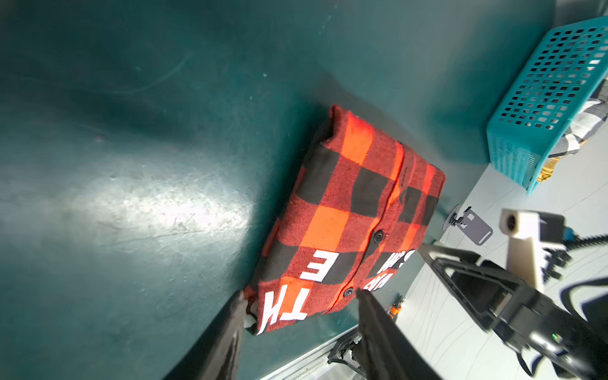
fingertips to the cloth at pixel (349, 230): 10.7 centimetres
